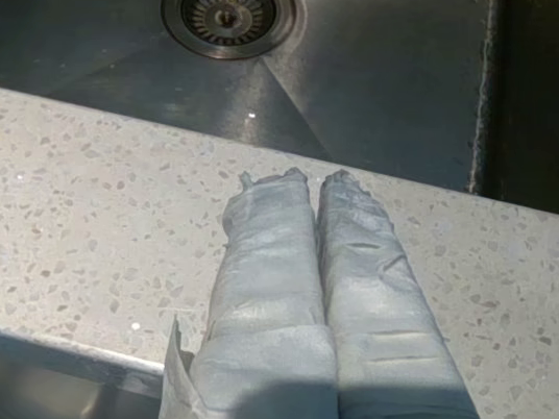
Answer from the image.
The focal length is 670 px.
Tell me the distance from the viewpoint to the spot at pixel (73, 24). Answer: 61.7 centimetres
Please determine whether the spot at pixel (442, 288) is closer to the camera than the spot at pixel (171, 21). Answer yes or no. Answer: yes
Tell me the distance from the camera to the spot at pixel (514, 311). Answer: 24.3 centimetres
